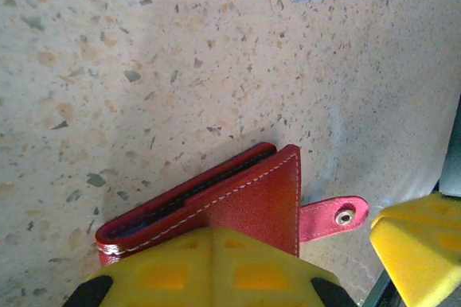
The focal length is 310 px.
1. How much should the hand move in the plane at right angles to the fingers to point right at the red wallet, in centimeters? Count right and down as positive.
[1.2, -0.9]
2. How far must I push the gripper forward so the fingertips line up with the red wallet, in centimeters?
1.3
